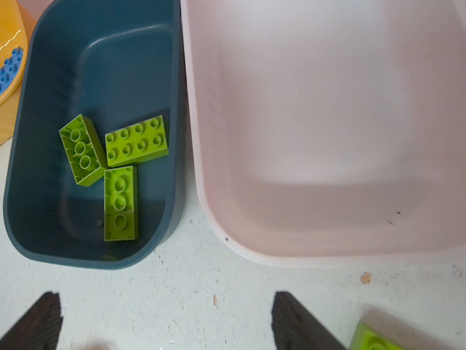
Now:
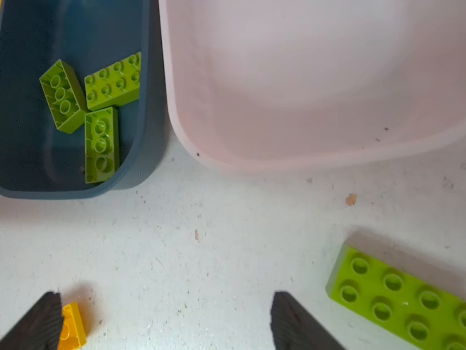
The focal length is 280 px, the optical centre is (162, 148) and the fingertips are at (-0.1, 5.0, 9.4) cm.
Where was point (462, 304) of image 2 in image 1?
out of view
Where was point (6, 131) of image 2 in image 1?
[26, 186]
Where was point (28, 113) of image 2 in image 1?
[48, 165]
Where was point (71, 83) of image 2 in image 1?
[91, 138]
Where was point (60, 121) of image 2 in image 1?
[80, 176]
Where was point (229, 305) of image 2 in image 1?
out of view
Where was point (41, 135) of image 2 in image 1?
[58, 185]
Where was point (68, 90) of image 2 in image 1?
[88, 145]
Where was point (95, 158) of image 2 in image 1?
[114, 216]
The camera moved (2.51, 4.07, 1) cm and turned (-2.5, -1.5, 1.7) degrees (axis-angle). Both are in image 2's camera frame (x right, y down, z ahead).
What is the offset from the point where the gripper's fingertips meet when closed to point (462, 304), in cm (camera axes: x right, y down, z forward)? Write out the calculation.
Same point in image 1: out of view, so can't triangulate
Estimated depth ~ 14.3 cm
Right of the camera ~ 15.4 cm
Down from the camera ~ 7.5 cm
Offset = (right, down, depth) - fingertips = (15.4, 7.5, 14.3) - (-0.1, 5.0, 9.4) = (15.5, 2.5, 4.9) cm
Would the fingertips close on that exact spot? no
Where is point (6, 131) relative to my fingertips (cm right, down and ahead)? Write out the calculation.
Same point in image 1: (26, 186)
Lens distortion: small, but non-square pixels can throw off triangulation
Estimated depth ~ 26.5 cm
Right of the camera = (x - centre x) * depth / focal length = (6 - 162) * 26.5 / 280 = -14.8 cm
Down from the camera = (y - centre y) * depth / focal length = (131 - 148) * 26.5 / 280 = -1.6 cm
Offset = (right, down, depth) - fingertips = (-14.8, -1.6, 26.5) - (-0.1, 5.0, 9.4) = (-14.7, -6.6, 17.1) cm
Would the fingertips close on that exact spot? no
